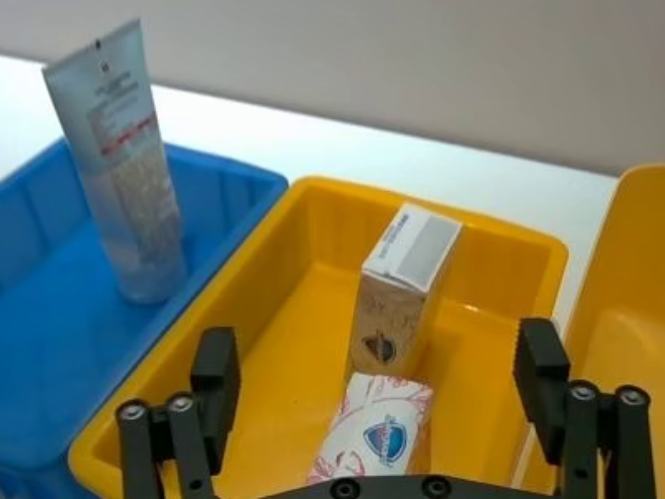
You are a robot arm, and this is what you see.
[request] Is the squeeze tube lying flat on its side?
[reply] No, it is standing upright
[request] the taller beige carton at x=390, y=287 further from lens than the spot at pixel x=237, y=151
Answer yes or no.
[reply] no
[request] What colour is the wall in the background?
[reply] The wall is a pale greyish beige.
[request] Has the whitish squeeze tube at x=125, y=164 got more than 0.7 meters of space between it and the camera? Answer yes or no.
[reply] no
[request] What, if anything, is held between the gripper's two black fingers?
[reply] Nothing; it isn't gripping anything
